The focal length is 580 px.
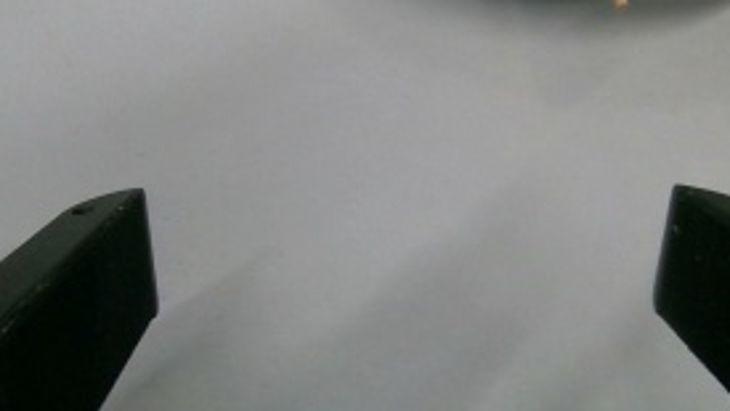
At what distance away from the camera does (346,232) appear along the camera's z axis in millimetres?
132

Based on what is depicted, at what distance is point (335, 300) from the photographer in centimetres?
12.4

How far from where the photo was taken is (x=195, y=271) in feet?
0.402

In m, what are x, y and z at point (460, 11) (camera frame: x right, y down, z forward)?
(0.028, -0.058, 0.171)

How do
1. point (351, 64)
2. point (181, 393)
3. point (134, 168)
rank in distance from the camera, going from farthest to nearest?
point (351, 64)
point (134, 168)
point (181, 393)

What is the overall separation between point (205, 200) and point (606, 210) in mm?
96

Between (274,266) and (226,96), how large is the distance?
0.160 ft

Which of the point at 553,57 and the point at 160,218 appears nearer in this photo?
the point at 160,218

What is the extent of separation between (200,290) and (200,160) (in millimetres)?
33

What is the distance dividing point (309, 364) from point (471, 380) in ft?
0.108

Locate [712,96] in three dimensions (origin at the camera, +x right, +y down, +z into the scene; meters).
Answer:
(0.099, -0.031, 0.165)

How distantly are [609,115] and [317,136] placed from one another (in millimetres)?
80

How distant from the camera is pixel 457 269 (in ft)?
0.428

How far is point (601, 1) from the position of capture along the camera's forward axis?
0.181 metres

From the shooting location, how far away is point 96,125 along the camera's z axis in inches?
5.41

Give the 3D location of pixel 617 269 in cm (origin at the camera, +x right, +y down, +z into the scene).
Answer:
(5.8, 1.5, 13.5)

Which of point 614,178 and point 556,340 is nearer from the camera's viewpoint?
point 556,340

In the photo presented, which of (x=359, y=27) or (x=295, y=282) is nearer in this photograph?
(x=295, y=282)

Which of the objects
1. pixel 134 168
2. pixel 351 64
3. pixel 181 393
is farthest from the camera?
pixel 351 64

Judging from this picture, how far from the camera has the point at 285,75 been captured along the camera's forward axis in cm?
15.2

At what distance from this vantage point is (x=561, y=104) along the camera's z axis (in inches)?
6.20

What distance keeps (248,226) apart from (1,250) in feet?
0.171

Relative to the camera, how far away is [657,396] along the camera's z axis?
0.398ft
